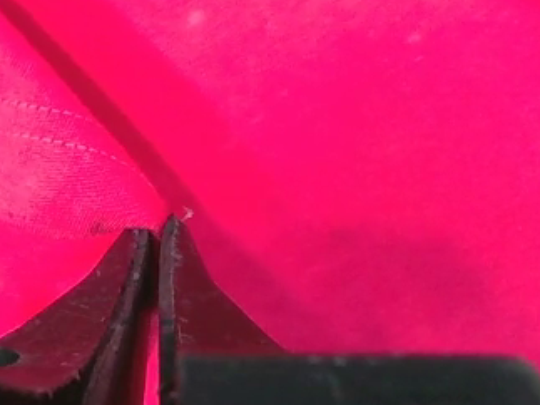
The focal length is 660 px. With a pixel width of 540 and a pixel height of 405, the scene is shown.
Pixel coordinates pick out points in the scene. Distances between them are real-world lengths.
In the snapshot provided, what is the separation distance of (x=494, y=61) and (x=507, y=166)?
27 mm

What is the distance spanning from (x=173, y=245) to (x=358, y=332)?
0.081 meters

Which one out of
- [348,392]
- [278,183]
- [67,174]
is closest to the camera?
[348,392]

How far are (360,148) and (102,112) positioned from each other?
69mm

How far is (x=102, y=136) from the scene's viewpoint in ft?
0.520

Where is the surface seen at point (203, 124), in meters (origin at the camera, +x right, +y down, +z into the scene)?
(-0.018, -0.021, 0.173)

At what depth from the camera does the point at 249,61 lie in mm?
169

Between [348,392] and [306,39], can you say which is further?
[306,39]

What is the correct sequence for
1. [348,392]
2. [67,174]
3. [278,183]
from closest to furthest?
[348,392]
[67,174]
[278,183]

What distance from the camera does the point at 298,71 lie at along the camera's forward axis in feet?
0.555

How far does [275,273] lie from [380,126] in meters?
0.048

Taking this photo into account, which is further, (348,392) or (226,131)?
(226,131)

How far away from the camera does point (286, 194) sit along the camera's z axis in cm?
17.8

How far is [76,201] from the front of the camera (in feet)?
0.515

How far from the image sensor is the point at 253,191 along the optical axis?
0.177 meters

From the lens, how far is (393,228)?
0.180 meters

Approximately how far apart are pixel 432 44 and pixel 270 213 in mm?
60

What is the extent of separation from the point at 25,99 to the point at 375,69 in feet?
0.288

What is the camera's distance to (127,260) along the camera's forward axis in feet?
0.377

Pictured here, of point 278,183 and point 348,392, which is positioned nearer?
point 348,392

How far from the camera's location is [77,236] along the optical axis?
0.160m

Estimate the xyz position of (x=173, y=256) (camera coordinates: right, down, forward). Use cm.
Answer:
(-1.7, 1.0, 11.6)

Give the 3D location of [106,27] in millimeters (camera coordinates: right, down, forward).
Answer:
(-43, -46, 166)
